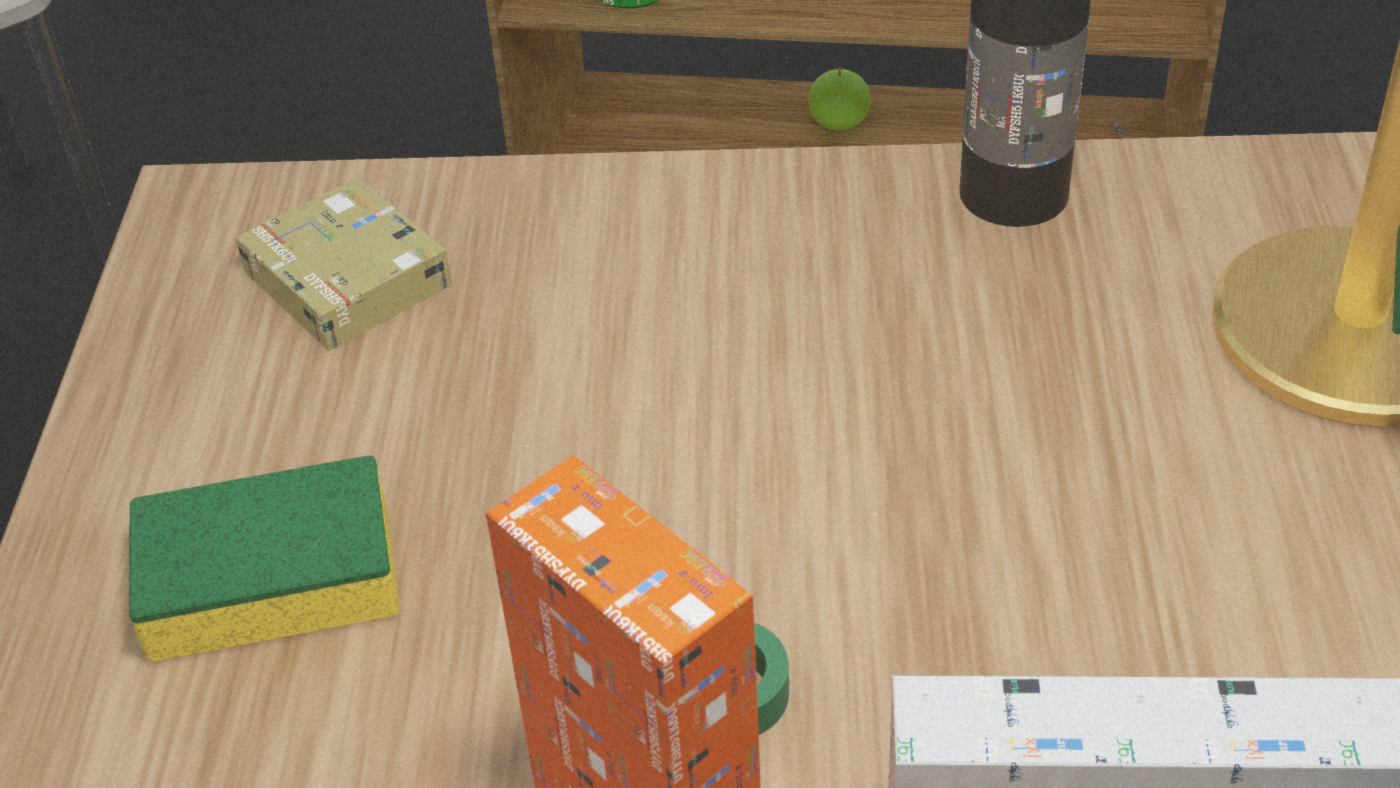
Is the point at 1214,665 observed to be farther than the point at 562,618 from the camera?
Yes

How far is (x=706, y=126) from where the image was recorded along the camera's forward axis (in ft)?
7.035

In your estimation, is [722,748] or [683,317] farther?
[683,317]

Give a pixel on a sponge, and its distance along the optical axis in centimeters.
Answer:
[260,558], 83.5 centimeters

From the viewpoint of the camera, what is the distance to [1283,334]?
93.8 cm

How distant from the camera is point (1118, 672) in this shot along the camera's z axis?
0.811 metres

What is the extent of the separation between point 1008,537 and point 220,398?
399 mm

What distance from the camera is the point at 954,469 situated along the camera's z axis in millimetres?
901

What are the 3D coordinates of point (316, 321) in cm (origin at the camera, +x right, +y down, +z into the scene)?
(-19.6, -3.7, 97.4)

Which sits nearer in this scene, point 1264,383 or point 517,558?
point 517,558

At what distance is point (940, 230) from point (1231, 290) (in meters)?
0.159

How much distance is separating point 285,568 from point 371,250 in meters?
0.227

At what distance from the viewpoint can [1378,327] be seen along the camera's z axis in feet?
3.081

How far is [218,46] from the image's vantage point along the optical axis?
281.7cm

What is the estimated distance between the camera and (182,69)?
2777mm

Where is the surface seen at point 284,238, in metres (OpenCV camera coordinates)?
(-0.221, -0.083, 1.010)

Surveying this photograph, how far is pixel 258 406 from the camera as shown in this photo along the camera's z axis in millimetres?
955

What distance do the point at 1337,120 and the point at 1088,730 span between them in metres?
2.067
